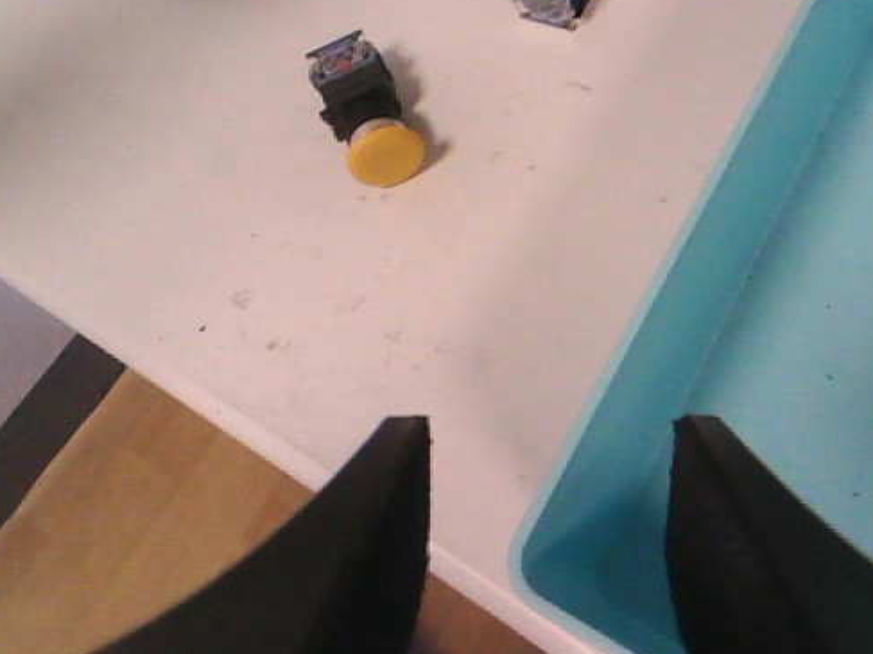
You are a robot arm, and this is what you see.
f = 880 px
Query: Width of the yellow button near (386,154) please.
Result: Approximately 1.5 inches.
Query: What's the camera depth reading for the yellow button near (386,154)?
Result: Approximately 16.6 inches.
